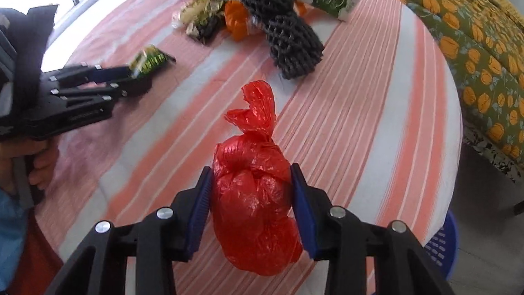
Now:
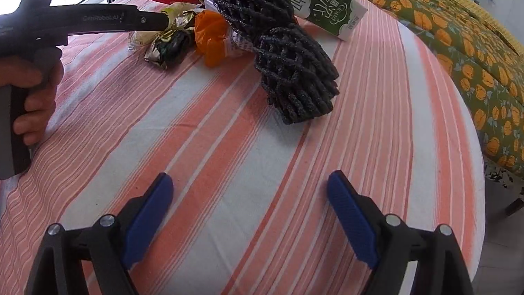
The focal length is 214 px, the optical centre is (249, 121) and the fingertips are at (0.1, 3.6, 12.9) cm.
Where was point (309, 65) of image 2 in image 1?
[298, 41]
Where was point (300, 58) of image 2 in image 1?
[292, 36]
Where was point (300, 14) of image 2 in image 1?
[305, 1]
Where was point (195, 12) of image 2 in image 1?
[225, 0]
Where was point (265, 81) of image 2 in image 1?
[271, 50]
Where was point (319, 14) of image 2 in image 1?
[320, 1]
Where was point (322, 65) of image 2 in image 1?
[307, 41]
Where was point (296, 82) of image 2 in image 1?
[289, 52]
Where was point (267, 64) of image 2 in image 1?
[272, 40]
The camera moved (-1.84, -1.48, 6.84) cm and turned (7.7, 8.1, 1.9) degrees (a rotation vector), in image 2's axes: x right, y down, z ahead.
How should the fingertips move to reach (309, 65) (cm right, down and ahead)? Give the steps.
In image 1: (298, 41)
Lens distortion: small
With the camera's turn undone = (298, 41) rotated by (-7.7, -8.1, -1.9) degrees = (264, 73)
Shift in x = 264 − 309 = -45 px
Pixels from centre = 264 − 249 = 15 px
Depth = (focal length × move right − pixels from centre × move ahead) / shift = (214 × (-1.84) − 15 × 6.84) / (-45) = (-393.76 − 102.6) / (-45) = -496.36 / (-45) = 11.0 cm
Right of the camera ≈ 3.3 cm
Down from the camera ≈ -3.1 cm
Offset = (right, down, depth) − fingertips = (3.3, -3.1, 11.0) − (0.1, 3.6, 12.9) = (3.2, -6.7, -1.9) cm
Between the fingers? no
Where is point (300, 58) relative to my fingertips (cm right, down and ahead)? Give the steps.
In image 1: (292, 36)
Lens distortion: small
With the camera's turn undone = (292, 36) rotated by (-7.7, -8.1, -1.9) degrees = (258, 68)
Shift in x = 258 − 300 = -42 px
Pixels from centre = 258 − 249 = 9 px
Depth = (focal length × move right − pixels from centre × move ahead) / shift = (214 × (-1.84) − 9 × 6.84) / (-42) = (-393.76 − 61.56) / (-42) = -455.32 / (-42) = 10.8 cm
Right of the camera ≈ 2.7 cm
Down from the camera ≈ -3.4 cm
Offset = (right, down, depth) − fingertips = (2.7, -3.4, 10.8) − (0.1, 3.6, 12.9) = (2.6, -7.0, -2.1) cm
Between the fingers? no
